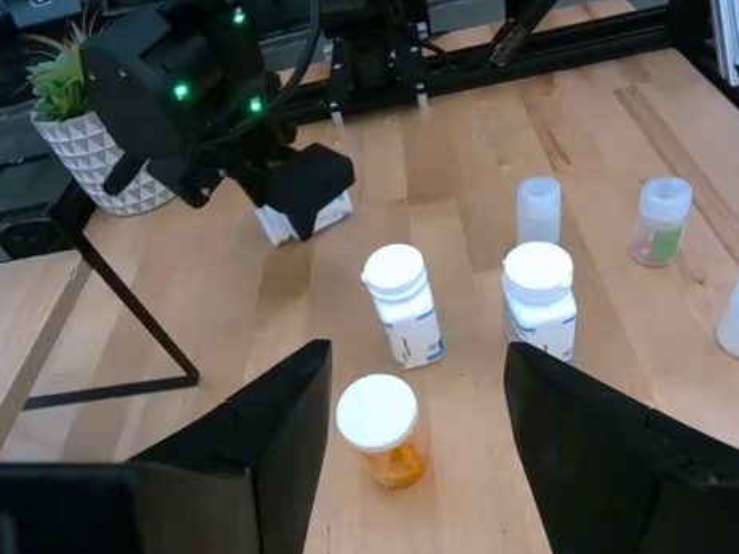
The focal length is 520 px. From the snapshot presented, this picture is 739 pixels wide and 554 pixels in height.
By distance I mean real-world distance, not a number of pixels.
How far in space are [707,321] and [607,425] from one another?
344 mm

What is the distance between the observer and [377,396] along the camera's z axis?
0.957ft

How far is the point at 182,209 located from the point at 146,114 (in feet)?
0.984

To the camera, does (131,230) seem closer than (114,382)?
No

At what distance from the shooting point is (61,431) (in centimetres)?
41.1

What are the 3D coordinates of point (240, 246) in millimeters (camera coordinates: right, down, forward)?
(-131, -31, 527)

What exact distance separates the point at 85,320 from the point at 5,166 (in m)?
2.881

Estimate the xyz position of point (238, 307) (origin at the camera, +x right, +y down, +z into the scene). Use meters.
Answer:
(-0.117, 0.027, 0.465)

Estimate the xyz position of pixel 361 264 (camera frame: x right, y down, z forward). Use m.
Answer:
(-0.007, -0.011, 0.468)

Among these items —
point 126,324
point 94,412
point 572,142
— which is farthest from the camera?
point 572,142

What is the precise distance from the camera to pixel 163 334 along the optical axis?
1.223ft

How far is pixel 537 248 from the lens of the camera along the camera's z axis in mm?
316

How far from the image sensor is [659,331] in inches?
13.86

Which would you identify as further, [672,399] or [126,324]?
[126,324]

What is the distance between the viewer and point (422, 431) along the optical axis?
342 millimetres

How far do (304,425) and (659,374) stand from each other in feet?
1.059

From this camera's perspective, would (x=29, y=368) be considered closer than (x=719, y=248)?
Yes

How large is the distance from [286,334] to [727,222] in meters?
0.365

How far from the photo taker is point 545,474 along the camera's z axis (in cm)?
8.6

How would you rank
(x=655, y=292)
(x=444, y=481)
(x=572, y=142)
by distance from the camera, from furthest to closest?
1. (x=572, y=142)
2. (x=655, y=292)
3. (x=444, y=481)

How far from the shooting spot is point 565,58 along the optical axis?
2.032 ft

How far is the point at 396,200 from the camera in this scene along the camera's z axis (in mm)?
522

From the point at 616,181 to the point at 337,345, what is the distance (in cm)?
29.3
